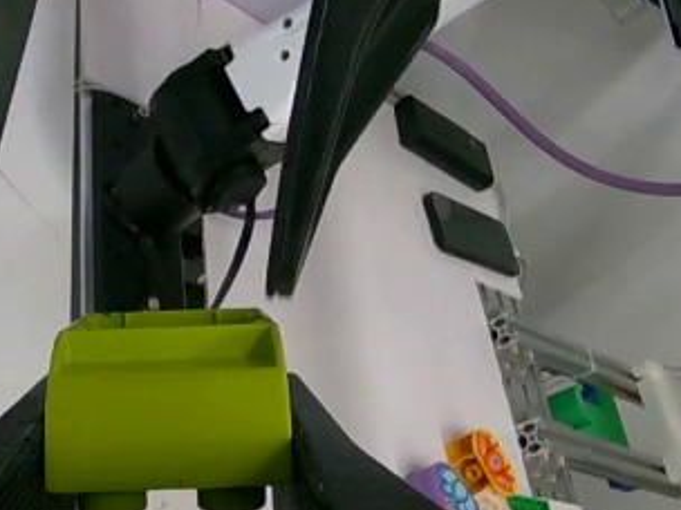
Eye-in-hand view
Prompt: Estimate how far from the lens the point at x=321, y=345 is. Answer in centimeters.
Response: The point at x=321, y=345 sits about 74.1 centimeters away.

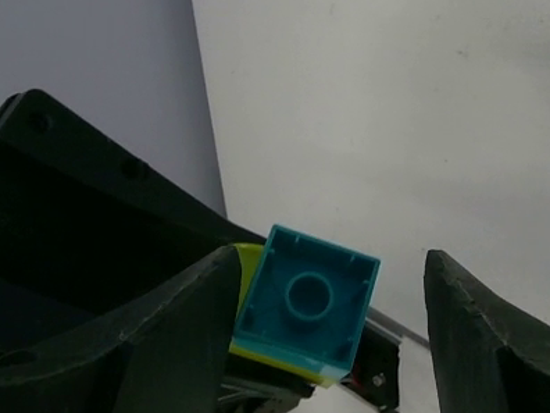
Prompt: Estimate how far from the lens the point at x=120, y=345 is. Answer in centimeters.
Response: The point at x=120, y=345 sits about 8.5 centimeters away.

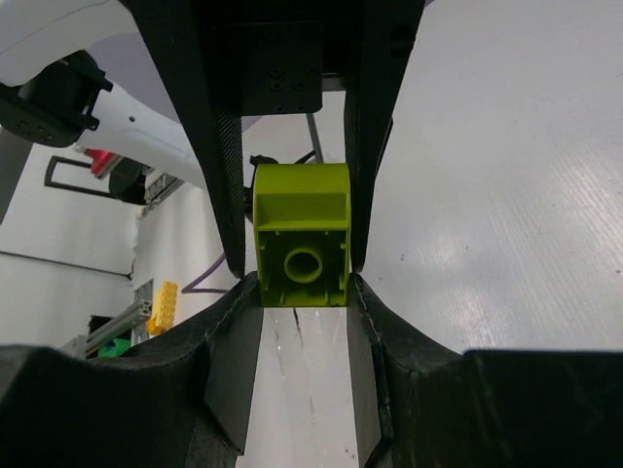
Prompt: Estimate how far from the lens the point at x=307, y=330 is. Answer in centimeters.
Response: The point at x=307, y=330 sits about 55.6 centimeters away.

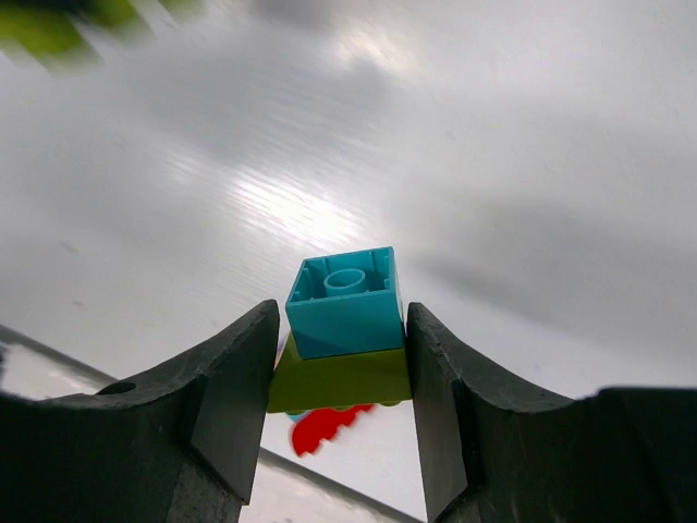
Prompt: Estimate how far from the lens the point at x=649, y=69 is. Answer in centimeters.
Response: The point at x=649, y=69 sits about 19.9 centimeters away.

